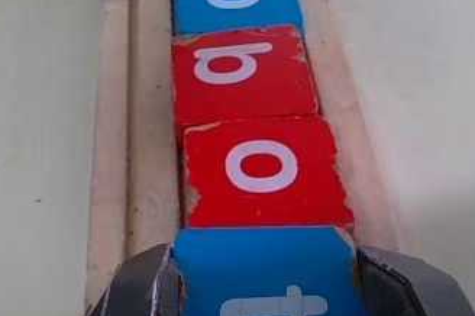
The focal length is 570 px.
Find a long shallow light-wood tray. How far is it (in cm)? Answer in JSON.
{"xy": [135, 212], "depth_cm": 11.6}
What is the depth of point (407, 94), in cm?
13.4
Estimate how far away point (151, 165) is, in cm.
12.1
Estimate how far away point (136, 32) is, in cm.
14.6
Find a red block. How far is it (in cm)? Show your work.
Location: (254, 171)
Endpoints: (186, 171), (335, 171)
Apparent span = 335 - 186 = 149 px
True span ≈ 2.9 cm
Distance = focal length × true span / apparent span = 570 × 2.9 / 149 = 11.1 cm
